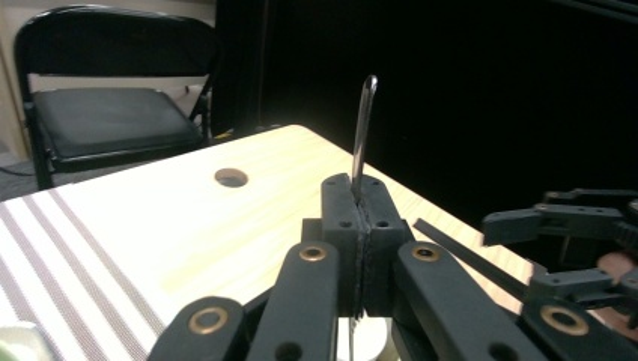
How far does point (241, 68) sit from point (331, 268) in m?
1.582

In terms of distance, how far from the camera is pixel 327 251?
71 millimetres

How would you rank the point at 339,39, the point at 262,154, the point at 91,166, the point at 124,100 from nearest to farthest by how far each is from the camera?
the point at 262,154 < the point at 91,166 < the point at 124,100 < the point at 339,39

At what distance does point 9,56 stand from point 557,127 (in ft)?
5.757

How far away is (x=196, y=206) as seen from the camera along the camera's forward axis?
1.368 ft

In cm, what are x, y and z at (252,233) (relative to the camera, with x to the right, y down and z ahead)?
(-8.4, 6.6, 40.5)

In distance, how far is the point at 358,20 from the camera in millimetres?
1210

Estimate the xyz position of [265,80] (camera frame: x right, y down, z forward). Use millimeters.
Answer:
(-264, -486, 1582)

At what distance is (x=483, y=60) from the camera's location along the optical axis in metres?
1.004

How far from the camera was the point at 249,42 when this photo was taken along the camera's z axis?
4.698 ft

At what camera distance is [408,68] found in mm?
1149

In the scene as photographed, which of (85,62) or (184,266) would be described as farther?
(85,62)

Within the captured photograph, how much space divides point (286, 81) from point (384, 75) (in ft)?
1.634

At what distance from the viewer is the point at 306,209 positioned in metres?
0.472

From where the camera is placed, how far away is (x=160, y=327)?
284 mm

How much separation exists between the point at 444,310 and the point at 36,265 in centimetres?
37.9

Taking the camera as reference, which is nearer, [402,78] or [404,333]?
[404,333]
